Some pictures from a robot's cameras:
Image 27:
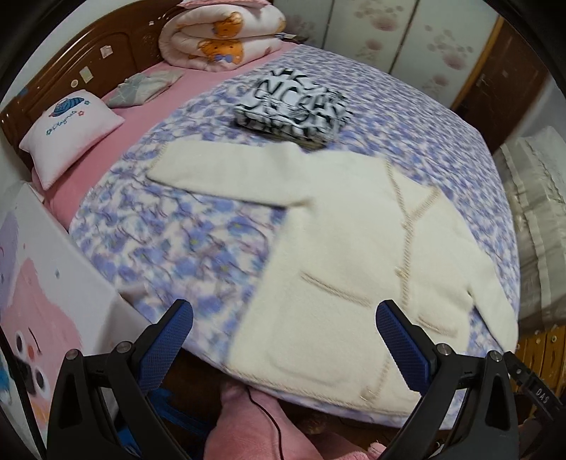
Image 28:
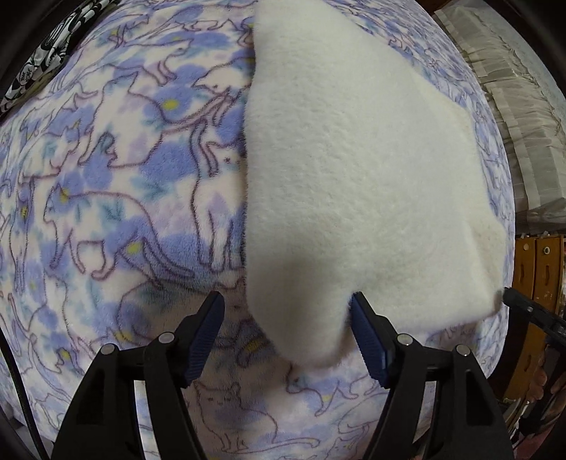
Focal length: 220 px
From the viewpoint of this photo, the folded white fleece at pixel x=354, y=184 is 115 millimeters away.
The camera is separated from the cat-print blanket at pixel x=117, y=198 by 124 millimeters.
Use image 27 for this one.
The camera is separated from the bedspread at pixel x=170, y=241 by 406 millimeters.
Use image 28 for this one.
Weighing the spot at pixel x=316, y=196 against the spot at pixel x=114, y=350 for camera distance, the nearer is the spot at pixel x=114, y=350.
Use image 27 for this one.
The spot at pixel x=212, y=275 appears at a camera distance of 390 millimeters.
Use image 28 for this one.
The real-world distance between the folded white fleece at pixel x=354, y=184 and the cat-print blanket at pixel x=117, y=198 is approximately 161 millimeters.
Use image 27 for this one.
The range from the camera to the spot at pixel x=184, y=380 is 762 millimeters.
